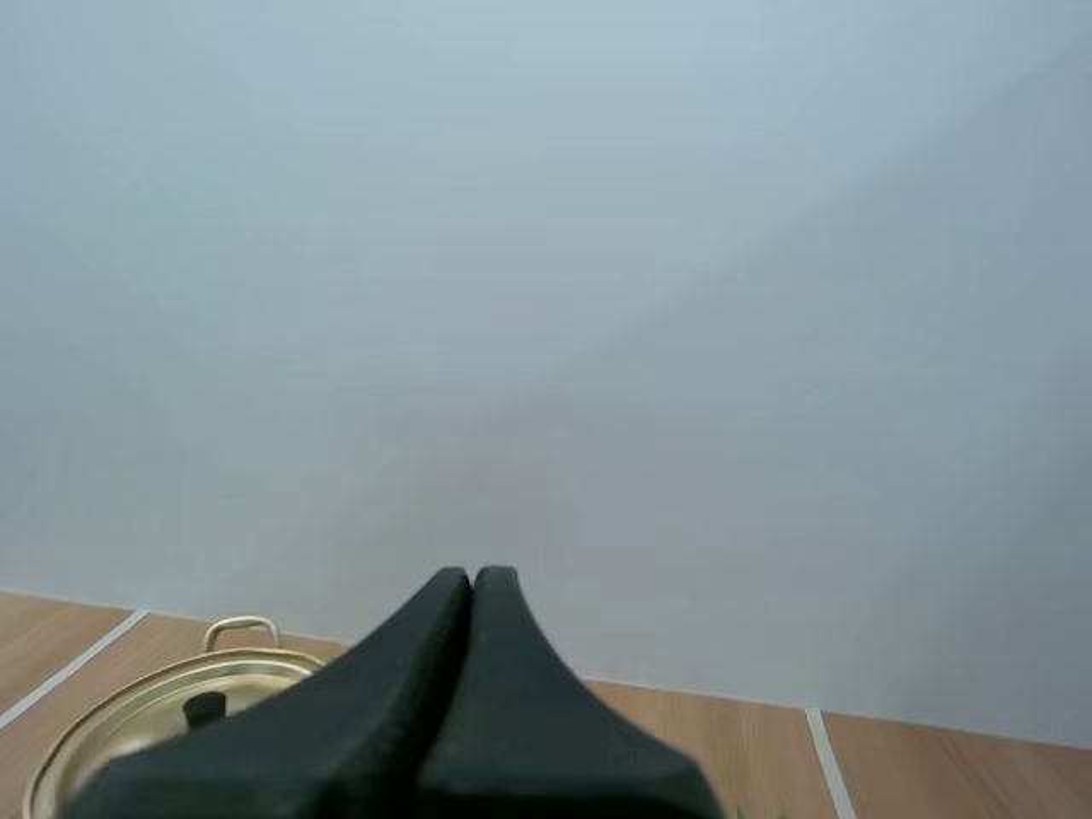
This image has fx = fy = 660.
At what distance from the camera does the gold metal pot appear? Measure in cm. 41 cm
